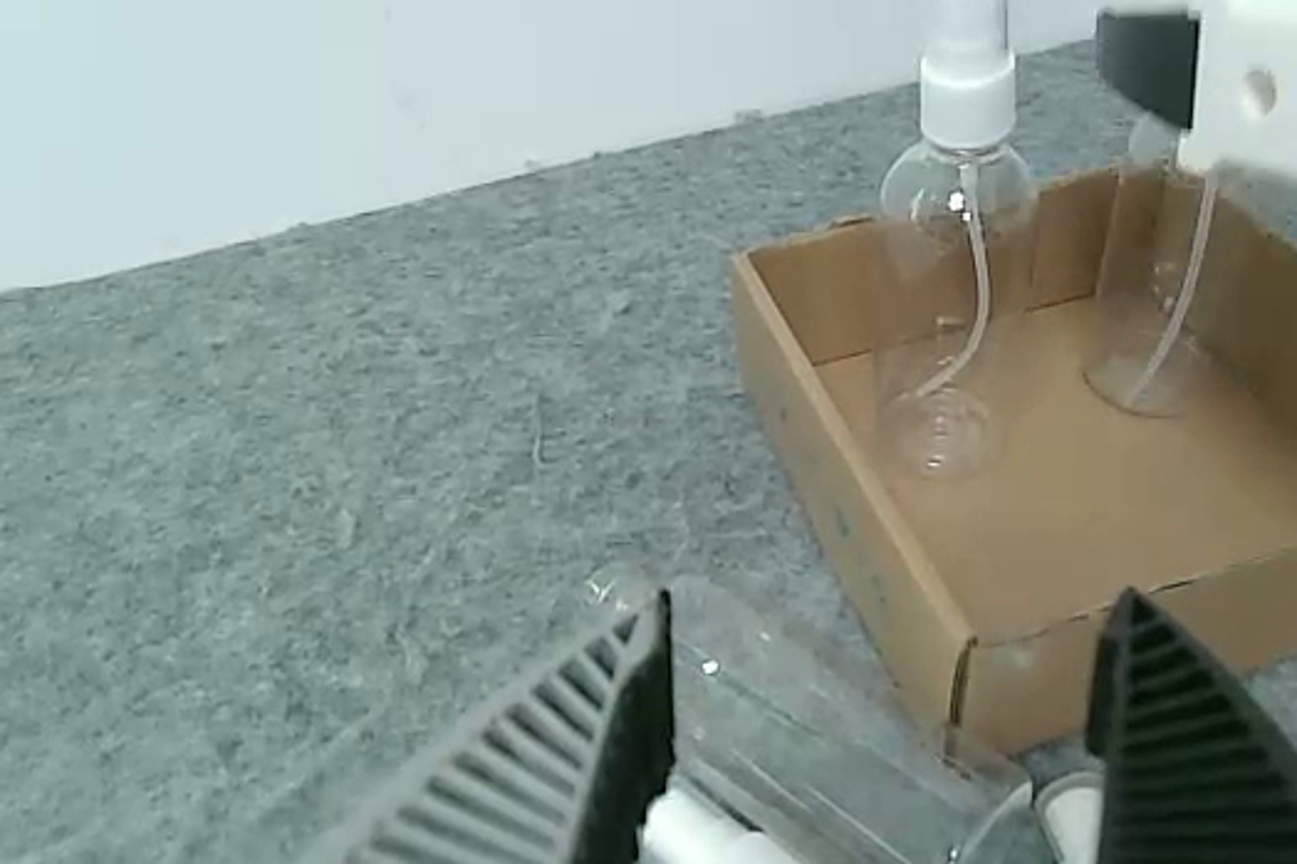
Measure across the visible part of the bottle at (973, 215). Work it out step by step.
Real size ≈ 3.6 cm
Edge pixels: (883, 210), (1033, 219)
Size in the image = sqrt((1033 - 883)^2 + (219 - 210)^2) = 150 px
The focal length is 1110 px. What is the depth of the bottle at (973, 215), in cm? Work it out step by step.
Distance = focal length * real size / size in the image = 1110 * 3.6 / 150 = 26.6 cm
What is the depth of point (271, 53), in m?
0.400
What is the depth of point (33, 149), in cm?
39.0
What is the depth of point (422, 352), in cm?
34.5
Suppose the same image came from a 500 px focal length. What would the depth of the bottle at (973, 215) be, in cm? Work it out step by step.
Distance = focal length * real size / size in the image = 500 * 3.6 / 150 = 12.0 cm
